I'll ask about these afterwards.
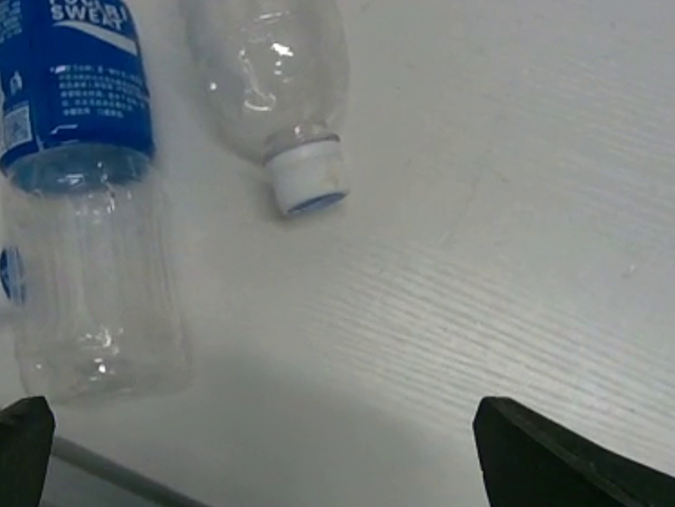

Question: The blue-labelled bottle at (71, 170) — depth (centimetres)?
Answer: 27.3

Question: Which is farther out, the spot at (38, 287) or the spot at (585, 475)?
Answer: spot at (38, 287)

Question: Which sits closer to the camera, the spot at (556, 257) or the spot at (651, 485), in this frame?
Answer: spot at (651, 485)

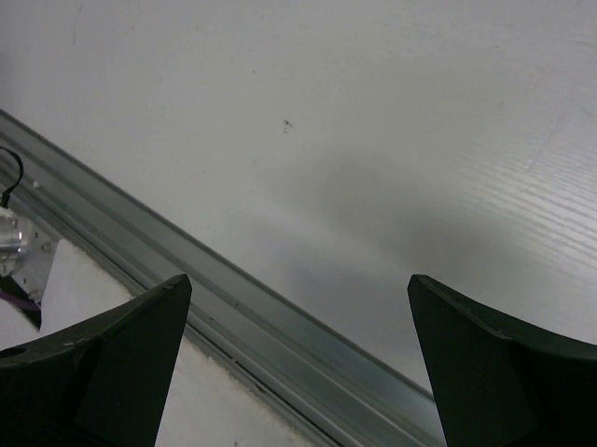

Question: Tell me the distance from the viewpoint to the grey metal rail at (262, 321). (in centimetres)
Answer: 28.0

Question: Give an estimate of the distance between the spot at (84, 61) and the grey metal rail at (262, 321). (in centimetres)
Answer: 34.0

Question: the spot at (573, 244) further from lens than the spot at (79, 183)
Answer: no

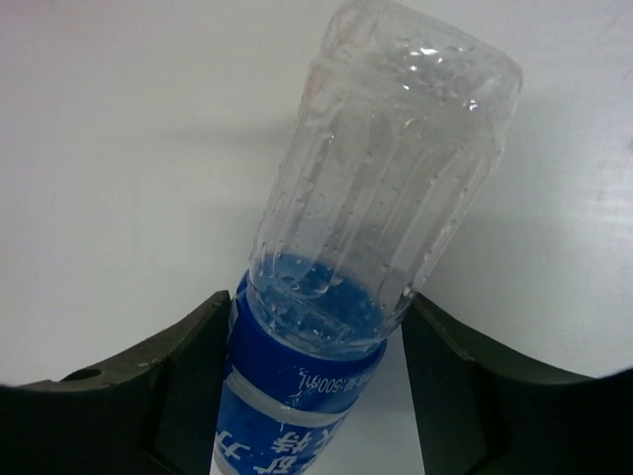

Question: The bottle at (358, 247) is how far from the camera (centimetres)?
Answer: 12.5

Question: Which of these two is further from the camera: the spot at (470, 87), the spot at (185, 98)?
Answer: spot at (185, 98)

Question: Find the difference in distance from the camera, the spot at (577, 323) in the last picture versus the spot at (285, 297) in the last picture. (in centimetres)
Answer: 2.4

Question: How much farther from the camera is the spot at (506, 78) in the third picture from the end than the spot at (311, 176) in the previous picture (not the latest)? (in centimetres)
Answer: 6.2

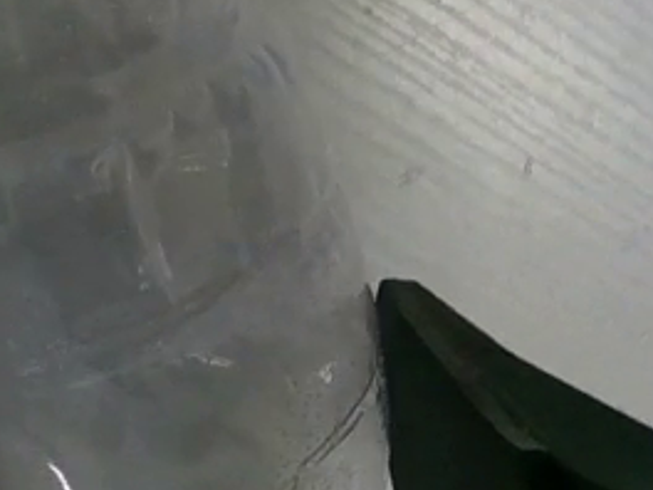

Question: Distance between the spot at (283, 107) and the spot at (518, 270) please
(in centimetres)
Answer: 5.3

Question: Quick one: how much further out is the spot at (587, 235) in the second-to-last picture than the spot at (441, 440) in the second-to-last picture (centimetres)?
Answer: 4.3

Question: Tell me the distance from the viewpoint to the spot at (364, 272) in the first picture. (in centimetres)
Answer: 30.9

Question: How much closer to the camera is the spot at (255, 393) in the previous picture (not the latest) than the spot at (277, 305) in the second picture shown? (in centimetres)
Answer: 15.1

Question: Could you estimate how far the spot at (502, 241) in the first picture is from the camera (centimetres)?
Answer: 31.0

